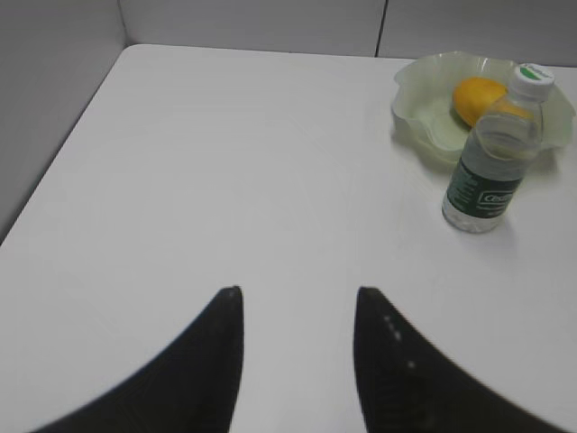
[request] Camera distance of the pale green ruffled plate at pixel (424, 103)? Tell me briefly.
[reply] Looks like 23.5 inches.
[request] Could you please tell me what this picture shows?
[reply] It shows a plastic bottle with a green label standing on a white table, in front of a pale green wavy-edged dish holding a yellow-orange item, with two dark gripper fingers at the bottom edge.
[request] depth of the yellow-orange oval mango at pixel (477, 98)
Tell me briefly.
[reply] 21.6 inches from the camera.
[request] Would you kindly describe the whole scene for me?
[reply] A mostly empty white tabletop fills the view, and two dark gripper fingers reach in from the bottom edge. Towards the upper right, a clear bottle with a green label and a pale cap stands upright. Behind it is a pale green dish with a wavy rim, holding a rounded yellow-orange item that looks like a fruit.
